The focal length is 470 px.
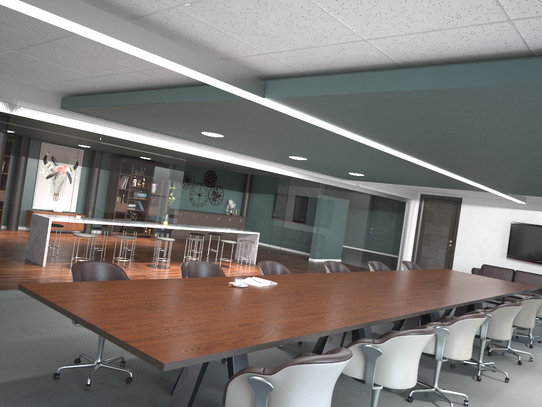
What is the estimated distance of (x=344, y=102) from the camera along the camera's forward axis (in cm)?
284

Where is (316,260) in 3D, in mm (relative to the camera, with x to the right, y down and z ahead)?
(879, 1093, 9017)

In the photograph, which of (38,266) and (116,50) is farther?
(38,266)

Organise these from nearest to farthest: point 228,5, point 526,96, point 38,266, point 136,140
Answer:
point 228,5 → point 526,96 → point 38,266 → point 136,140

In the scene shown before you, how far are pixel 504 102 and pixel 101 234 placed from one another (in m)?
4.60

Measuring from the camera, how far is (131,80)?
12.5ft

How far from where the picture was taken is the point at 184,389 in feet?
9.09

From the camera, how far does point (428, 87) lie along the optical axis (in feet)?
7.66

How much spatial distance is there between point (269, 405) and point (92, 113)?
389 cm

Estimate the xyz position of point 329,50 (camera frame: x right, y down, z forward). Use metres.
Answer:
(0.30, -0.80, 2.44)

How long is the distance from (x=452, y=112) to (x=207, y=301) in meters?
1.84

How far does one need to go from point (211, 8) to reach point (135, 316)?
1.52m

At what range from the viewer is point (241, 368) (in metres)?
2.84

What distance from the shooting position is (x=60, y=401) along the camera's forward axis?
2.83m

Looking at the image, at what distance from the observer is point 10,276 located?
485cm

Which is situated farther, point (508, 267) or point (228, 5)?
point (508, 267)

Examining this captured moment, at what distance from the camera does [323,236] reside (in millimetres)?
9094

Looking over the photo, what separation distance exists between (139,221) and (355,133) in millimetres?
3249

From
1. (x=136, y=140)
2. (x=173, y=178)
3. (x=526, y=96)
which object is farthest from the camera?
(x=173, y=178)

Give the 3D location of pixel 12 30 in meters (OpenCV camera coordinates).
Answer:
(-1.59, -1.07, 2.90)

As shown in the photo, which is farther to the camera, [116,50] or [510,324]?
[510,324]

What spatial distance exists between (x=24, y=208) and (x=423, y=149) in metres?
4.02

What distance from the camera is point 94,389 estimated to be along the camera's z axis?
3.06m
